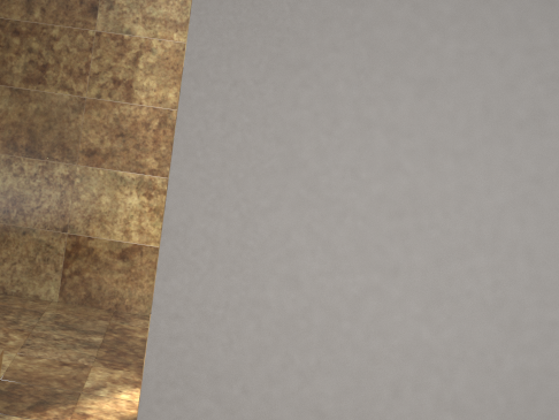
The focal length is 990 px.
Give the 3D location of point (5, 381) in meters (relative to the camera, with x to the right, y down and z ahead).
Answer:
(-1.11, 0.68, 4.21)

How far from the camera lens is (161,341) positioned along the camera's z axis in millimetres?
1520

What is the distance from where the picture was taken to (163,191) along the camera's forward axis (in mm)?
5332

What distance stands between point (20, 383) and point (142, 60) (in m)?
1.79

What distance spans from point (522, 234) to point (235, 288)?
0.42m

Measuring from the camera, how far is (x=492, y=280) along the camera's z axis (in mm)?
1530

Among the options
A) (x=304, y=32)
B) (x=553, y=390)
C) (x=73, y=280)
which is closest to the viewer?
(x=304, y=32)

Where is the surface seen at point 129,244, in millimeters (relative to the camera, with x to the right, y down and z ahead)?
(-785, 180, 5370)

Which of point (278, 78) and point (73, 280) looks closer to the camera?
point (278, 78)

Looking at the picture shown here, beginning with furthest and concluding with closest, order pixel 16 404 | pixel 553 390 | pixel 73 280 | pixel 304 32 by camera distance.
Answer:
pixel 73 280
pixel 16 404
pixel 553 390
pixel 304 32

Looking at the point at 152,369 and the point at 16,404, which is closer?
the point at 152,369

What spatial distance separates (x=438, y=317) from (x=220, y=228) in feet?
1.09

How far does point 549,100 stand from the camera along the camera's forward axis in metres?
1.49

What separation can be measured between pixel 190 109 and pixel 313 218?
235 millimetres

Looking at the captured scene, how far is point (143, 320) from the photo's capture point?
5.35 m

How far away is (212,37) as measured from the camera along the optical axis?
145 centimetres

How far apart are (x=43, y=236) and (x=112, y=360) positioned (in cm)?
97

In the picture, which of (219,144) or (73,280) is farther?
(73,280)

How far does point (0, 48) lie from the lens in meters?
5.16

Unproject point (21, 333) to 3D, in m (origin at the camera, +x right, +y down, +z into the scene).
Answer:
(-1.20, 0.57, 4.82)

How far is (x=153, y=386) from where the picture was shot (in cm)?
153

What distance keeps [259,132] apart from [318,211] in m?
0.14

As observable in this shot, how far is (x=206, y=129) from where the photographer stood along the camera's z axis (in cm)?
147
